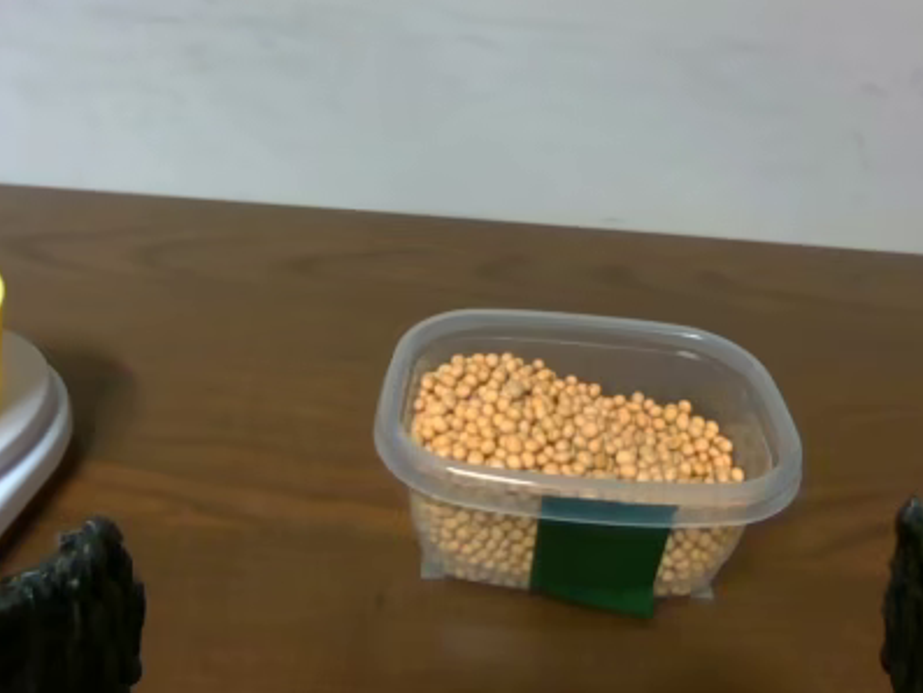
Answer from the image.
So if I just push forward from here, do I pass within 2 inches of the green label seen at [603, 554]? No
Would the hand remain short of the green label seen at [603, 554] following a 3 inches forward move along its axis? Yes
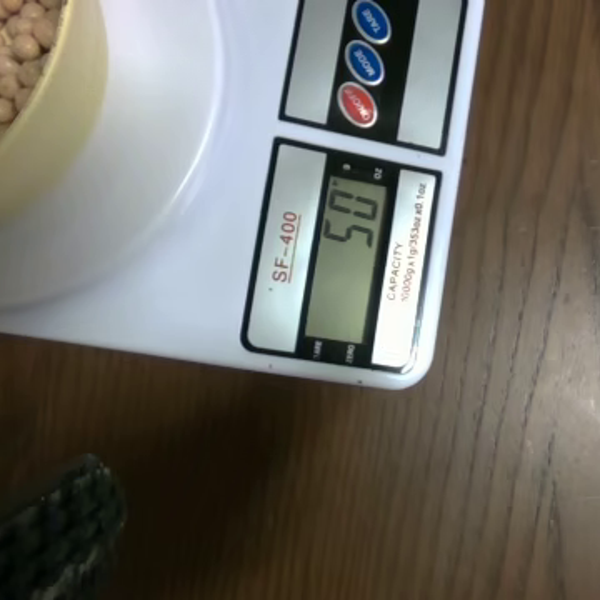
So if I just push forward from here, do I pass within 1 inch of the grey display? Yes
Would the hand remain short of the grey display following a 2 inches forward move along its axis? Yes
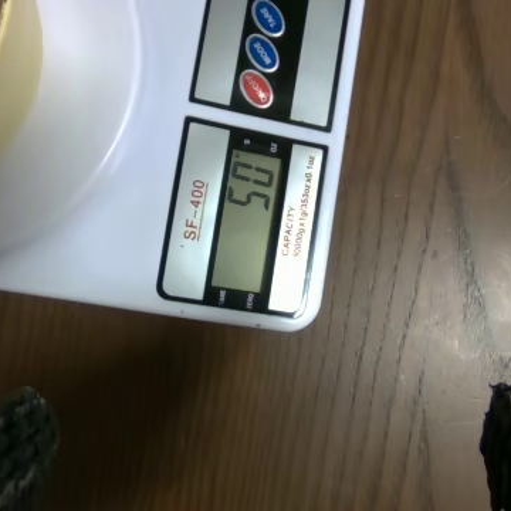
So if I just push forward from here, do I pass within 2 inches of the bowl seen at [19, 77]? No
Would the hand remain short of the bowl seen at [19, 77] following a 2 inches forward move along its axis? Yes
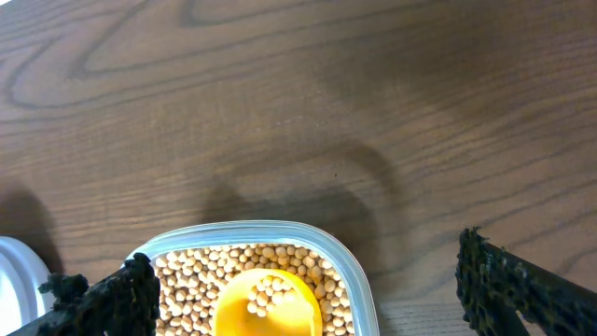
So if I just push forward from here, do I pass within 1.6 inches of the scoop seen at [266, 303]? No
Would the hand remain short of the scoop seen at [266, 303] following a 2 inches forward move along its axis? Yes
